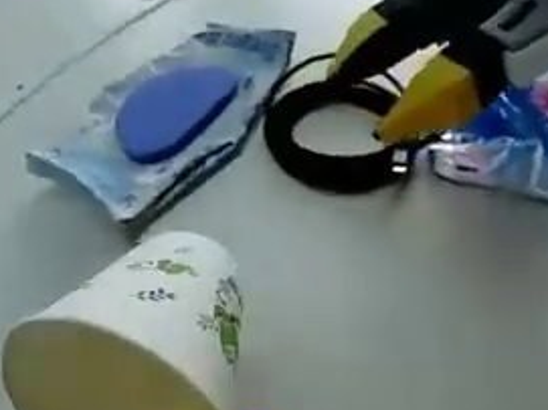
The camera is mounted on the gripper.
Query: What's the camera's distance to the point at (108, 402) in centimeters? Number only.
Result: 9.4
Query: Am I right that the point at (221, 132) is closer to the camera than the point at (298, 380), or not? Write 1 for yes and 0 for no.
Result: 0
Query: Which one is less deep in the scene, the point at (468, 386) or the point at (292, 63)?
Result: point at (468, 386)
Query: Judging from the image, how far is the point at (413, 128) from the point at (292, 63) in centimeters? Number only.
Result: 20.8
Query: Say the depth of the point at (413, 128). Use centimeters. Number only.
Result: 17.4
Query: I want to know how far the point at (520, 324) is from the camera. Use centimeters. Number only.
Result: 20.0
